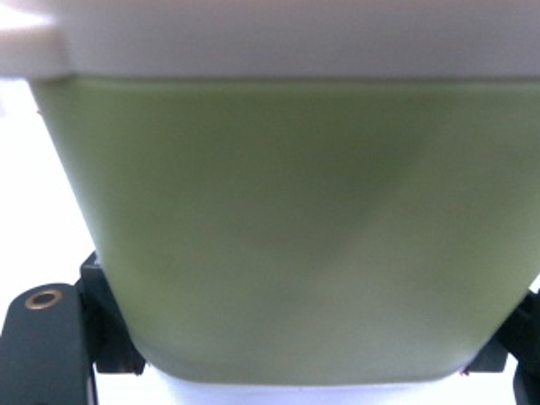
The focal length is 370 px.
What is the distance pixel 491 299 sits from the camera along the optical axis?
2.49 inches

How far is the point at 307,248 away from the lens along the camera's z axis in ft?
0.179

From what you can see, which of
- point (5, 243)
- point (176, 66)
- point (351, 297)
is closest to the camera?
point (176, 66)

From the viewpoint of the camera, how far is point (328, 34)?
0.037 meters

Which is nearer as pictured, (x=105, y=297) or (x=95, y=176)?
(x=95, y=176)

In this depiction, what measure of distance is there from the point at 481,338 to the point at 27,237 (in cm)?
21.2

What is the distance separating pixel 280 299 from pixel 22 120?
0.304m

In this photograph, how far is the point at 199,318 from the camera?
0.063 m

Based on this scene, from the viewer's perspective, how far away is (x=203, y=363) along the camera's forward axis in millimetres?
72

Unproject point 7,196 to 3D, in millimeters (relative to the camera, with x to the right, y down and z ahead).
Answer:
(-162, -4, 217)

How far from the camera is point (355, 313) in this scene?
6.4 cm

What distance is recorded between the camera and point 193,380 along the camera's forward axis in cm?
7.6

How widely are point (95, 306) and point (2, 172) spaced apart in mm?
213

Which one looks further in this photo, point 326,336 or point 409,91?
point 326,336

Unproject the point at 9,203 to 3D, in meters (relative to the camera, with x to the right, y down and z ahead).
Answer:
(-0.157, 0.001, 0.212)

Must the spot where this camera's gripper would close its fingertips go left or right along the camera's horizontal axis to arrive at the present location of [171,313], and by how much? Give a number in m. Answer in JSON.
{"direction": "left", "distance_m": 0.021}

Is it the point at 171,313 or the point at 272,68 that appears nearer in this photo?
the point at 272,68

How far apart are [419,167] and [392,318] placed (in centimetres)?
3.1

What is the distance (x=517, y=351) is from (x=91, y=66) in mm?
92

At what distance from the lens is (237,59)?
0.038 meters

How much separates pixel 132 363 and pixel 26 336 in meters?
0.027

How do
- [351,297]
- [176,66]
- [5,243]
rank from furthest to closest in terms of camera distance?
[5,243], [351,297], [176,66]

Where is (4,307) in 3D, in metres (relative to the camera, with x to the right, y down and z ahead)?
(-0.123, 0.049, 0.163)

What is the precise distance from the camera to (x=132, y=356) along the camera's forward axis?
8.1 cm

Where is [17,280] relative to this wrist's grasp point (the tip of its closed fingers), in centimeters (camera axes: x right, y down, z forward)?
(-12.7, 3.2, 6.1)

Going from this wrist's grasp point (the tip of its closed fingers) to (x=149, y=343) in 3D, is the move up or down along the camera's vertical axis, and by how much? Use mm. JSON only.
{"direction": "down", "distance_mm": 21}

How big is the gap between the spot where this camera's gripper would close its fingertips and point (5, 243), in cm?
16.6
